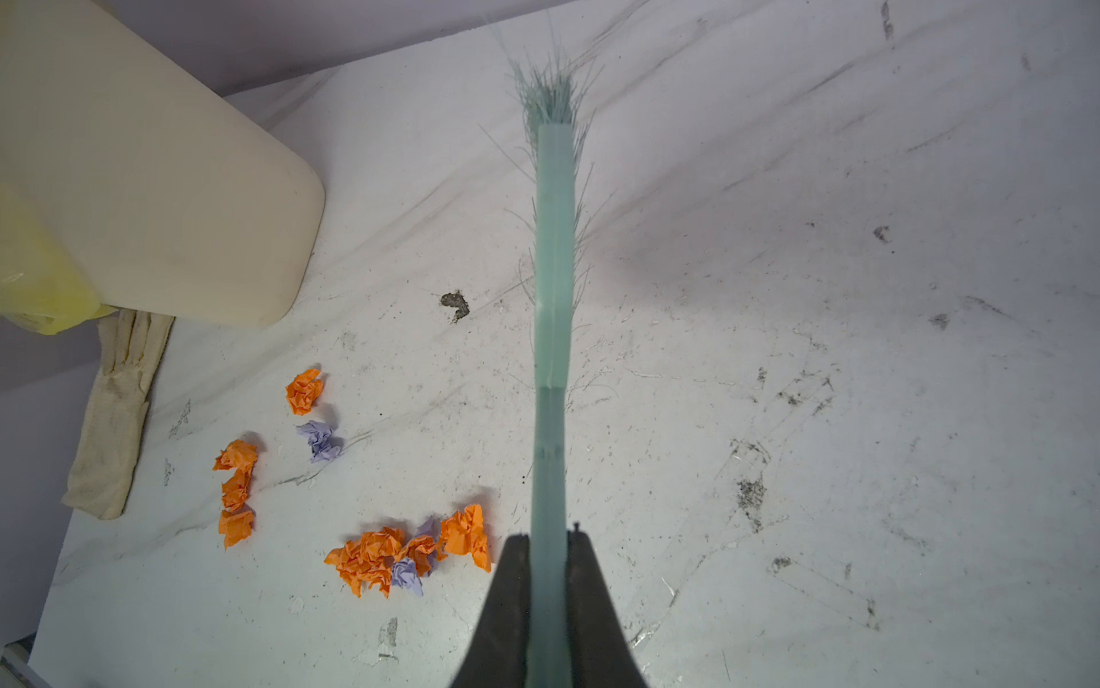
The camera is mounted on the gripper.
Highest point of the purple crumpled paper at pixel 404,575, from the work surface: 3 cm
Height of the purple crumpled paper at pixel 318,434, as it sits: 2 cm
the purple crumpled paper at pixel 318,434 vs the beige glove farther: the beige glove
